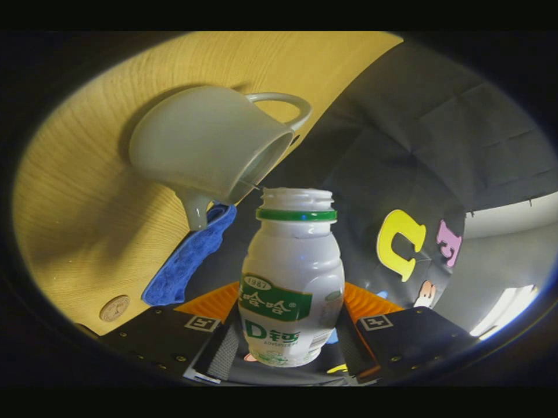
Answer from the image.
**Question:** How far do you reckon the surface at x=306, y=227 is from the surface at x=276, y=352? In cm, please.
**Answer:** approx. 10.1 centimetres

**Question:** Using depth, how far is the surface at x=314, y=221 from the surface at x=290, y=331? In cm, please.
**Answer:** approx. 7.2 centimetres

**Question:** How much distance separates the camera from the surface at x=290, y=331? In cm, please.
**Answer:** approx. 7.4 centimetres

